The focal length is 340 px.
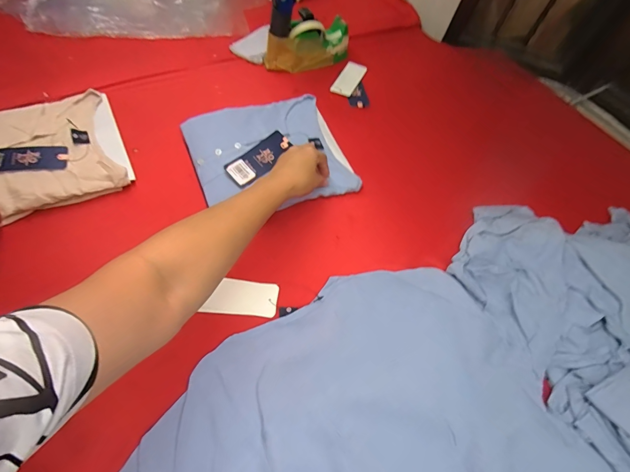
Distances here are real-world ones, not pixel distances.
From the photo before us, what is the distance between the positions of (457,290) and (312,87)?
1.698 feet

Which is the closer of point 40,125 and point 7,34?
point 40,125

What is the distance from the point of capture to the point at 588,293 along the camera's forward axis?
0.446 meters

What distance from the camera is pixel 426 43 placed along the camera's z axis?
981 mm

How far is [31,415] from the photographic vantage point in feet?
0.568

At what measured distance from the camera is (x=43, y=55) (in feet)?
2.273

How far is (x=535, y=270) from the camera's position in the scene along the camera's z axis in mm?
488

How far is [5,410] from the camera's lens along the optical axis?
16.2 cm

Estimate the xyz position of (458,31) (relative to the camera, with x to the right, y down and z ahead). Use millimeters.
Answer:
(424, -604, 991)

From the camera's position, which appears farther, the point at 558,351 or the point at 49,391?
the point at 558,351

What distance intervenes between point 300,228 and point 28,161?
1.369 feet

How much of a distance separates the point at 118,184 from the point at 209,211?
0.251 metres

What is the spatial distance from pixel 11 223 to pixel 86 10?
1.866 ft

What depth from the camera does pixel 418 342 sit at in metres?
0.442

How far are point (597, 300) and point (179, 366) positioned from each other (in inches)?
21.03

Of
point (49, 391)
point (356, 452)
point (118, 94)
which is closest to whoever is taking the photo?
point (49, 391)

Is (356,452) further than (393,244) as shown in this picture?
No

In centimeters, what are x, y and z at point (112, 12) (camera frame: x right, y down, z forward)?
(-47.5, -52.5, 78.9)

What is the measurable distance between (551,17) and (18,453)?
2023mm

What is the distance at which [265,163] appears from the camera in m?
0.545

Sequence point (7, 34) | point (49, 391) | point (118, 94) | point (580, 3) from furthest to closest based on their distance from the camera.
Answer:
point (580, 3) > point (7, 34) > point (118, 94) > point (49, 391)

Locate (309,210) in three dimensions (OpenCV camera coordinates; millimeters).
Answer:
(-9, -40, 539)

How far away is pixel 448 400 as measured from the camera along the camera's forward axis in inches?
16.16
